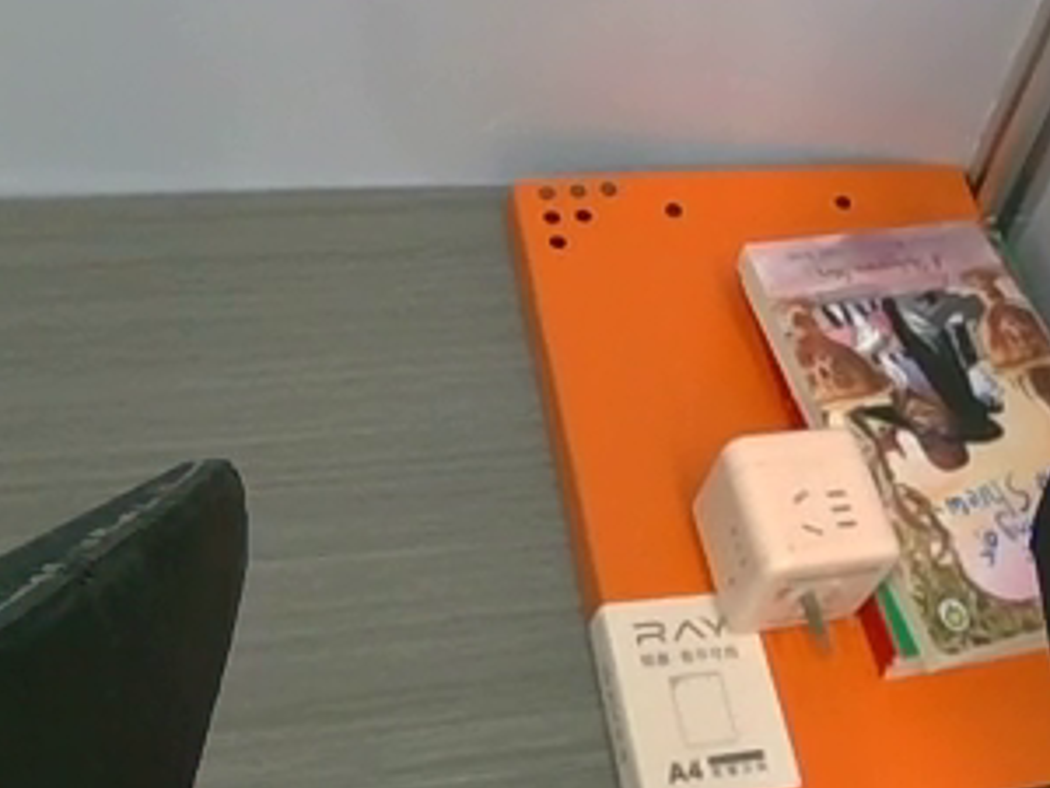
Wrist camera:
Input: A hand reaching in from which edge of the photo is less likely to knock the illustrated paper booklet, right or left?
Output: Left.
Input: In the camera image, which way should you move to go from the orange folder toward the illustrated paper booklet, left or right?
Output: Right.
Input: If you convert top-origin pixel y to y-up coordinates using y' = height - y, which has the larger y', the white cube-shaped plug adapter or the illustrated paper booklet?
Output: The illustrated paper booklet.
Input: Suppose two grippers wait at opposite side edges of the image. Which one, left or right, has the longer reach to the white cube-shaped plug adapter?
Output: Left.
